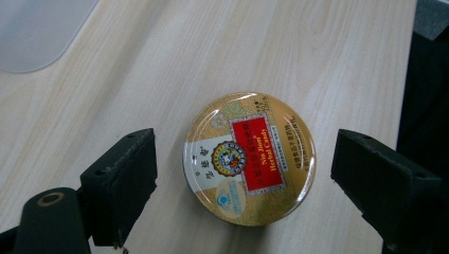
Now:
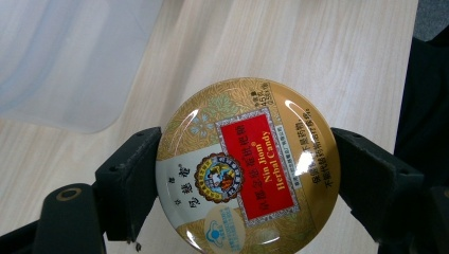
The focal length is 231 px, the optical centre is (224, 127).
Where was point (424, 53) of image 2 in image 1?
[423, 44]
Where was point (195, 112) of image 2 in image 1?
moved
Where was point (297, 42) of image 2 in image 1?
out of view
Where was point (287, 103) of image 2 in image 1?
moved
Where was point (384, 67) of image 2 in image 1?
[387, 33]
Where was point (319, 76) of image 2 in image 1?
[312, 35]
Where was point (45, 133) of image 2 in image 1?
out of view
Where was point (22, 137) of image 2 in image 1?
out of view
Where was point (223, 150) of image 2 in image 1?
moved
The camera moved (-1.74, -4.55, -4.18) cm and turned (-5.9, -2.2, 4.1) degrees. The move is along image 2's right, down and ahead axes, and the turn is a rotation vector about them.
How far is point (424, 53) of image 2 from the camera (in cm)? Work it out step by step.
Same point in image 1: (423, 44)
Lens distortion: small
With the camera's turn undone = (423, 44) rotated by (5.9, 2.2, -4.1) degrees = (441, -3)
Disparity in y = -3 − 53 = -56 px
Pixels from centre = -3 − 127 = -130 px
Depth = (focal length × move down − pixels from centre × move ahead) / disparity = (231 × (-4.55) − (-130) × (-4.18)) / (-56) = (-1051.05 − 543.4) / (-56) = -1594.45 / (-56) = 28.5 cm
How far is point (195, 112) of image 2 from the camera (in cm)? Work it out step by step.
Same point in image 1: it moved, so can't triangulate
Estimated depth ≈ 8.1 cm
